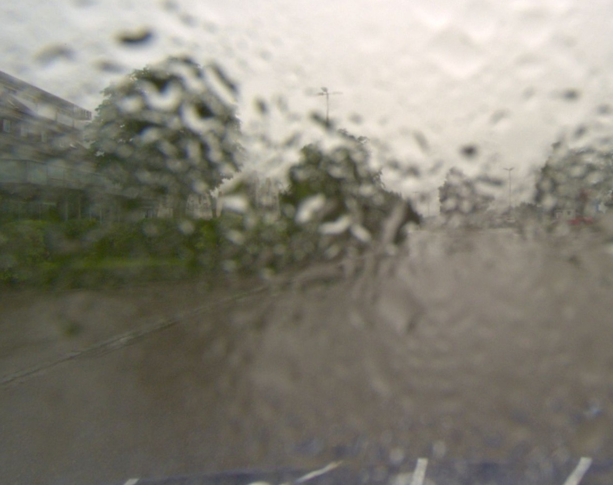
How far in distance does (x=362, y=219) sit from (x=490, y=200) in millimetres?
34602

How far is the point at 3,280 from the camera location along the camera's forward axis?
1131cm

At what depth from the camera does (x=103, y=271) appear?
12528mm

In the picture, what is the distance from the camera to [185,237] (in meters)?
15.4

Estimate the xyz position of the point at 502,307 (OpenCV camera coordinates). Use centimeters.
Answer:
(336, 113, 775)

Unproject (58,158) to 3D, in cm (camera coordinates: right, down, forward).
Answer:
(-1751, -636, 4142)

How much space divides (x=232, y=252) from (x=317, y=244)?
4.63 meters

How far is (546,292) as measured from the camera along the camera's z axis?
8630mm

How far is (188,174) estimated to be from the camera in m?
18.4

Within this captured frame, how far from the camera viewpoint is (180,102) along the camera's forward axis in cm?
1770

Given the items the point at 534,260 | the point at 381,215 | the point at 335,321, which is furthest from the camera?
the point at 381,215

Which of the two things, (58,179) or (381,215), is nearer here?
(58,179)

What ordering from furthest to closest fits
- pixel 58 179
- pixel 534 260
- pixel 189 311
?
pixel 58 179 > pixel 534 260 > pixel 189 311

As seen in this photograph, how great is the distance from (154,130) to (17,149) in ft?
78.7

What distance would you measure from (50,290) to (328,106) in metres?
24.8

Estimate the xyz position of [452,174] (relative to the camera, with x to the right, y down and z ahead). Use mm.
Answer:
(20186, -9195, 62841)

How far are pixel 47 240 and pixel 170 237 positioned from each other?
3.46 metres

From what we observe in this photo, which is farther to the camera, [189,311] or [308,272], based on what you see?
[308,272]

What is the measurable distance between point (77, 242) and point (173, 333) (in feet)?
33.2

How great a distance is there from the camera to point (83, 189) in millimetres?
26194

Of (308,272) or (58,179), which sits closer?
(308,272)

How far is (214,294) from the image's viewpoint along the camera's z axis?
11.5 metres

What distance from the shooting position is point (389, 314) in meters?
8.00
